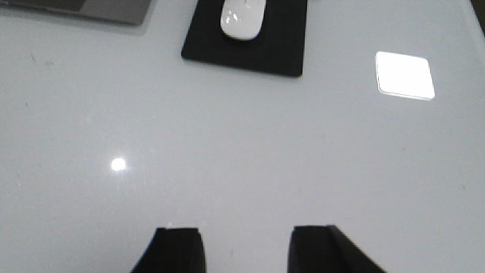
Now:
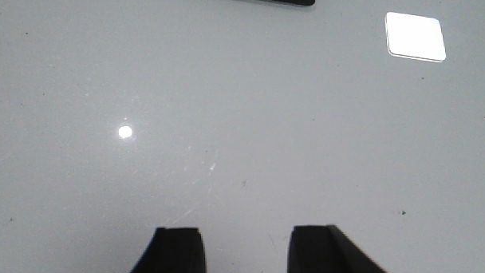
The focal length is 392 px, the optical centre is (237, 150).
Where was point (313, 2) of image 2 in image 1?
[300, 73]
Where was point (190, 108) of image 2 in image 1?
[181, 178]
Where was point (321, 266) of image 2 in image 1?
on the gripper
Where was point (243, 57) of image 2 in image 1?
[233, 125]
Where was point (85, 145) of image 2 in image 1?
[78, 217]
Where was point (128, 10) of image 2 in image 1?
[124, 79]
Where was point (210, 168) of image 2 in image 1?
hidden
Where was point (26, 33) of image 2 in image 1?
[25, 102]
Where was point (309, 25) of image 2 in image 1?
[296, 94]
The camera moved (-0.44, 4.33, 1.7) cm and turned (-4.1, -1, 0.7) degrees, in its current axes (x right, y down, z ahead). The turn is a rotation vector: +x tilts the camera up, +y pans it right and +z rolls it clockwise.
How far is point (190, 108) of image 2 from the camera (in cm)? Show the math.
In image 1: (181, 178)
Lens distortion: small
Without the rotation = (181, 178) rotated by (4.1, 1, -0.7) degrees = (188, 151)
Disparity in y = 151 − 108 = 43 px
Pixels from centre = 151 − 150 = 1 px
Depth = (focal length × move down − pixels from centre × move ahead) / disparity = (392 × 4.33 − 1 × 1.7) / 43 = (1697.36 − 1.7) / 43 = 1695.66 / 43 = 39.4 cm
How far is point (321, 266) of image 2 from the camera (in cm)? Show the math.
In image 1: it moves with the camera, so can't triangulate
Depth by eye ≈ 9.6 cm
